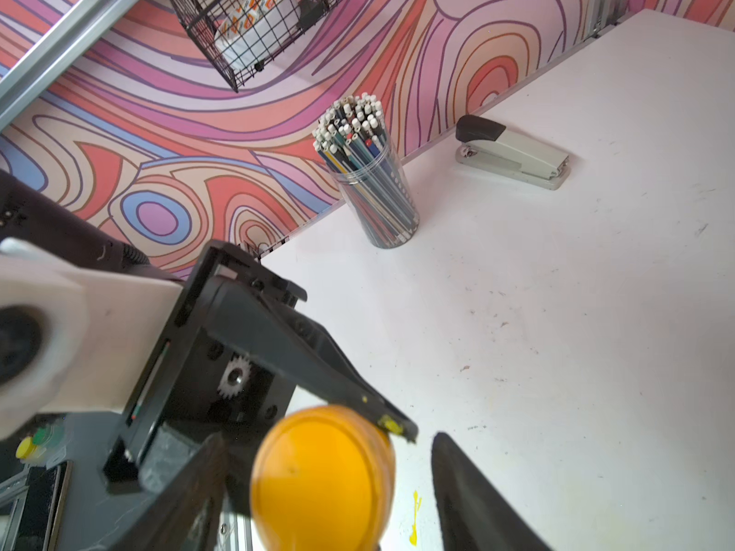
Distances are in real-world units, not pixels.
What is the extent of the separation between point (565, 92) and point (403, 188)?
287mm

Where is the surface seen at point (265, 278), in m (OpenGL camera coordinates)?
(-0.052, -0.002, -0.149)

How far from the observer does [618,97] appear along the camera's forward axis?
1.490ft

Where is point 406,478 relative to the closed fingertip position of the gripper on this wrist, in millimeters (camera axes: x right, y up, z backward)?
(49, -146, -234)

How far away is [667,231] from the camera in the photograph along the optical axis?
1.169ft

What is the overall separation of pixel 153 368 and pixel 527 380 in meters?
0.335

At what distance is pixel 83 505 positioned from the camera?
449 mm

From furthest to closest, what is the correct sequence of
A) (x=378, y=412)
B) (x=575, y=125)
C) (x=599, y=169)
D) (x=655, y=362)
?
(x=575, y=125), (x=599, y=169), (x=655, y=362), (x=378, y=412)

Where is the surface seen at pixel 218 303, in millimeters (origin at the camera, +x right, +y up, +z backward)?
(-59, -10, -115)

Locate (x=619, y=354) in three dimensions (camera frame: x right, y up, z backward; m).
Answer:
(0.232, -0.069, -0.320)

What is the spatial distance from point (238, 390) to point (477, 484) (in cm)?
9.7

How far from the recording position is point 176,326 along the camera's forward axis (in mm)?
117

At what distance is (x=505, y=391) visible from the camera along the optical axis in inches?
13.20

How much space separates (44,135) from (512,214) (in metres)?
0.657

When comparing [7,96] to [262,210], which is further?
[262,210]

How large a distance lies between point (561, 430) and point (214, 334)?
32.4 cm

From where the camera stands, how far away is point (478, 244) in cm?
42.5

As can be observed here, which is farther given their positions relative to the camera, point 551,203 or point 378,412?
point 551,203

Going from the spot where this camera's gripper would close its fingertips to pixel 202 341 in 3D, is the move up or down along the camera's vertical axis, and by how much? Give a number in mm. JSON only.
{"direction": "up", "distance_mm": 26}

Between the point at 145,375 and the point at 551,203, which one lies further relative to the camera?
the point at 551,203

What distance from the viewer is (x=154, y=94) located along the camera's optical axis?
40.5cm

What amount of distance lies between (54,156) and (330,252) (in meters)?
0.435

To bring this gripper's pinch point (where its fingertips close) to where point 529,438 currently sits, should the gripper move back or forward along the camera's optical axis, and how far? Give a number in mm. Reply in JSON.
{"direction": "forward", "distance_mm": 217}

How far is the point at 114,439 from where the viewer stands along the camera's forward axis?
0.109 metres

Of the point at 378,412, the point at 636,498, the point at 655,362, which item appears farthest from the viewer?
the point at 655,362

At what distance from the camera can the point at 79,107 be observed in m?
0.381

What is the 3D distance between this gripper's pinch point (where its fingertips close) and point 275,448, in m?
0.027
